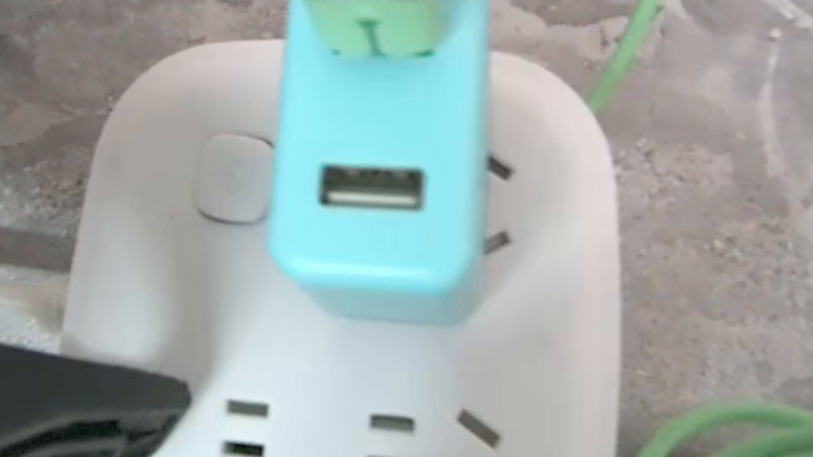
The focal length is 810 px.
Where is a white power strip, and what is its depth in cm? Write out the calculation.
Location: (478, 409)
Opposite edges: (64, 333), (618, 343)
Size in pixels = √((618 - 64)² + (343 - 333)²) = 554 px
True size ≈ 9.7 cm
Distance = focal length × true size / size in pixels = 810 × 9.7 / 554 = 14.2 cm
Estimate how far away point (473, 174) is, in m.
0.095
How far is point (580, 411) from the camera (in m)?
0.131
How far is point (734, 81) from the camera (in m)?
0.174
